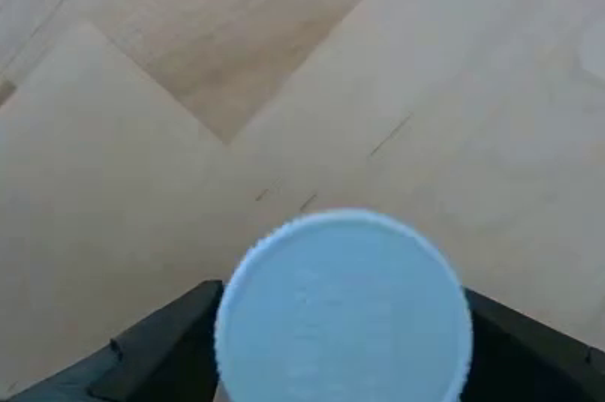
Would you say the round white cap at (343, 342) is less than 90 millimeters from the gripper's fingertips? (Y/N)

Y

